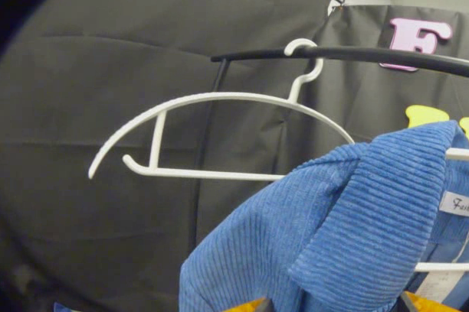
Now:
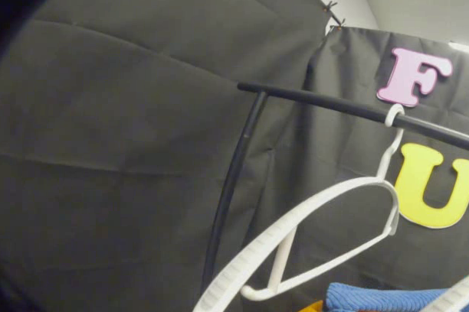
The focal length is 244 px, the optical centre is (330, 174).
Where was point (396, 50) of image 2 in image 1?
[394, 20]
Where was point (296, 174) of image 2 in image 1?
[306, 143]
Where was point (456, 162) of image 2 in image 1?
[463, 121]
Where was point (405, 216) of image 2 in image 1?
hidden
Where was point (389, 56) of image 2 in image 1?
[388, 26]
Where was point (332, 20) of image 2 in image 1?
[333, 1]
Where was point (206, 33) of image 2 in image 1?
[207, 27]
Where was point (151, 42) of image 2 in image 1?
[159, 41]
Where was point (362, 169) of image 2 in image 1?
[367, 133]
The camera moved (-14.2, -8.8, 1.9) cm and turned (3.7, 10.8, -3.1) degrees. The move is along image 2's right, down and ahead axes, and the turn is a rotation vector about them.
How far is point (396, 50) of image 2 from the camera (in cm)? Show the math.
Match in image 1: (394, 20)
Lens distortion: too large to triangulate
Estimated depth ≈ 98.7 cm
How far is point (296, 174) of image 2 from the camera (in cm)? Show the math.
Match in image 1: (306, 143)
Lens distortion: small
Corrected for the turn = (306, 143) rotated by (-3.7, -10.8, 3.1) degrees = (260, 156)
Disparity in x = 260 − 296 = -36 px
Pixels from centre = 260 − 330 = -70 px
Depth = (focal length × move right − pixels from centre × move ahead) / disparity = (244 × (-14.2) − (-70) × 1.9) / (-36) = (-3464.8 − (-133)) / (-36) = -3331.8 / (-36) = 92.6 cm
